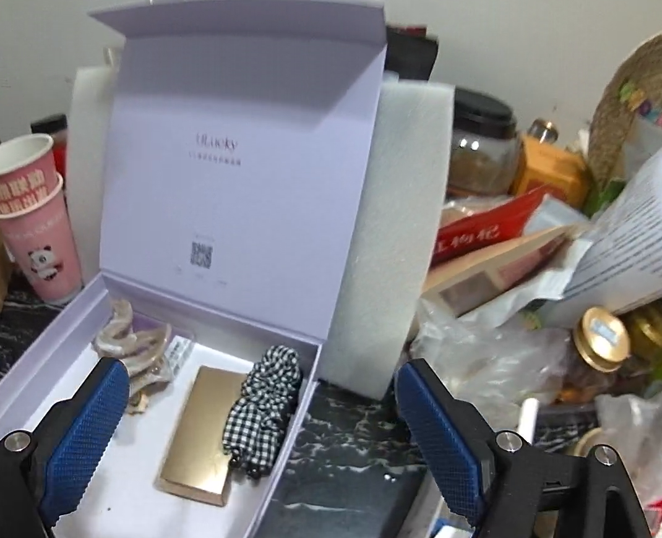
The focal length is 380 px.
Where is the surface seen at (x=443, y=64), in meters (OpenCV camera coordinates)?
(0.157, -0.259, 0.430)

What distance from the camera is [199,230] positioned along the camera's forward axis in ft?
0.933

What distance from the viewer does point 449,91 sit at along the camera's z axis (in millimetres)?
206

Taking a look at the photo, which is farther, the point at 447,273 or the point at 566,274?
the point at 447,273

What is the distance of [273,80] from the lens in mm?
247

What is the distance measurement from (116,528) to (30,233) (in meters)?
0.271

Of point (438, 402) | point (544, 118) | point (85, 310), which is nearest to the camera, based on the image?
point (438, 402)

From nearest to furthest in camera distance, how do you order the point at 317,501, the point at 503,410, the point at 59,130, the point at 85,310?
the point at 503,410
the point at 317,501
the point at 85,310
the point at 59,130

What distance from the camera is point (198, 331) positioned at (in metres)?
0.324

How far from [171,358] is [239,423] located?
110 millimetres

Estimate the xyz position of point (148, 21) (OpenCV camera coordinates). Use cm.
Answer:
(-13.2, -19.2, 22.3)

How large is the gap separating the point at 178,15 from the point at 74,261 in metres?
0.274

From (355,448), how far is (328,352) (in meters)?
0.085

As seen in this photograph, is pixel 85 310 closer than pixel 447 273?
No

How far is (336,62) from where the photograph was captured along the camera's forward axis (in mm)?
237

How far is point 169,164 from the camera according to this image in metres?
0.275

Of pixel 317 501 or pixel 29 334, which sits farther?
pixel 29 334

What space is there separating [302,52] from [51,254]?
29.9cm

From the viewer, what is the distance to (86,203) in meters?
0.309

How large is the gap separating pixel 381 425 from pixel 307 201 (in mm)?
195

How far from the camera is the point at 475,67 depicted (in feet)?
1.411

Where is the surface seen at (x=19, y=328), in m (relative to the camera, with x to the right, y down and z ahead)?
(-0.331, 0.070, 0.307)

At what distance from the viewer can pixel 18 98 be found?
0.414 meters
